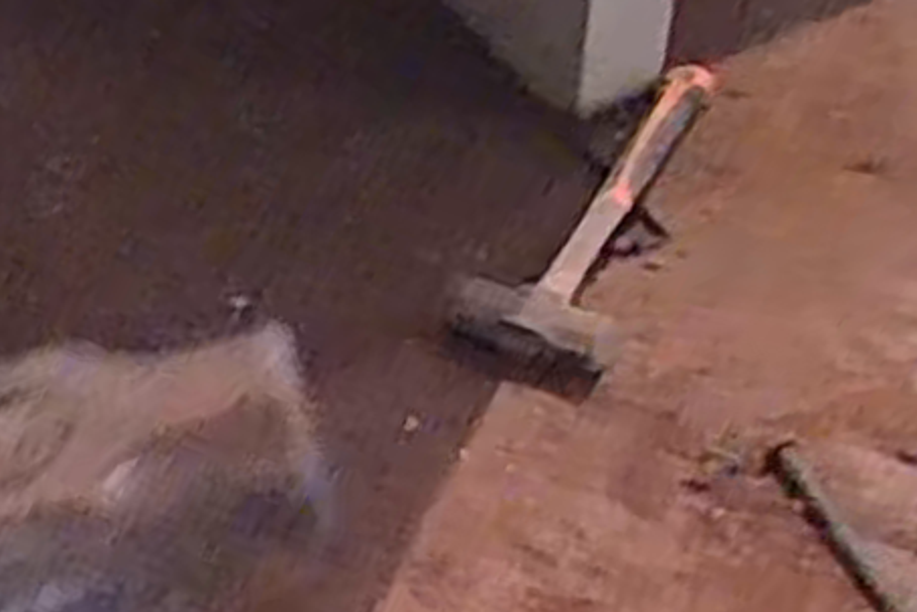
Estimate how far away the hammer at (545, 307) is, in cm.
124.4
